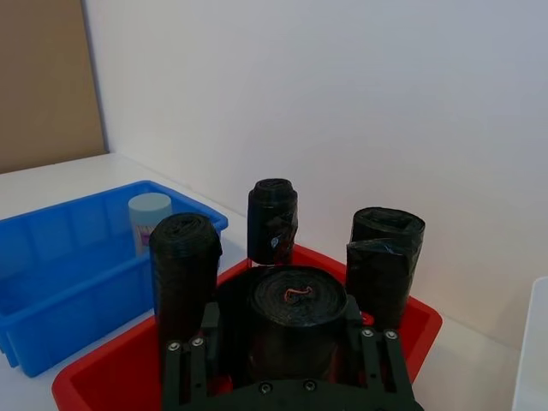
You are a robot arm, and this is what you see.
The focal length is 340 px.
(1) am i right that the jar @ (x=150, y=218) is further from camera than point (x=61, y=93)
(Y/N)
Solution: N
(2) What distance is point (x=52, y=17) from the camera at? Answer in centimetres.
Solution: roughly 64.4 centimetres
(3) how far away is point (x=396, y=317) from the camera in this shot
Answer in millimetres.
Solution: roughly 244 millimetres
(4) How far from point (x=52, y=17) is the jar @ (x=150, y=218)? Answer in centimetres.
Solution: roughly 53.6 centimetres
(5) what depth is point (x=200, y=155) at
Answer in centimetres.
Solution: roughly 59.1 centimetres
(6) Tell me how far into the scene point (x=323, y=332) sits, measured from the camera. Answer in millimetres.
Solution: roughly 148 millimetres
